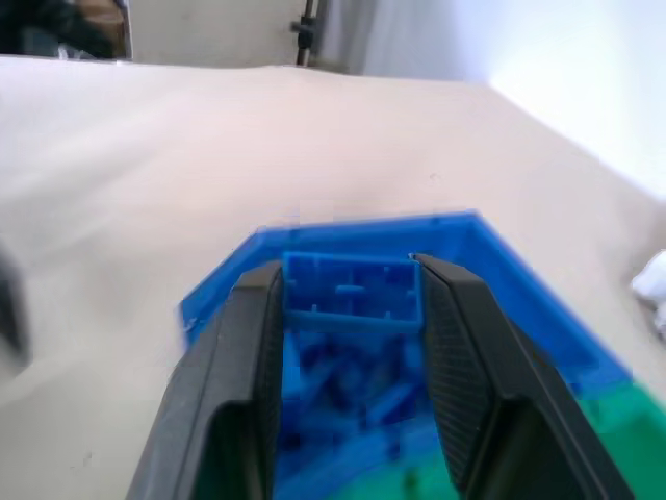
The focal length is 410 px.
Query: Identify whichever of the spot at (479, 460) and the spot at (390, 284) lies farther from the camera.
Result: the spot at (390, 284)
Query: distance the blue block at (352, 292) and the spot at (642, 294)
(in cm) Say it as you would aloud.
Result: thirty-eight centimetres
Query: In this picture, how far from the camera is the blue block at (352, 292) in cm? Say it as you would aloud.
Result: nine centimetres
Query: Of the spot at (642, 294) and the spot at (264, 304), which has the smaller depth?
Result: the spot at (264, 304)
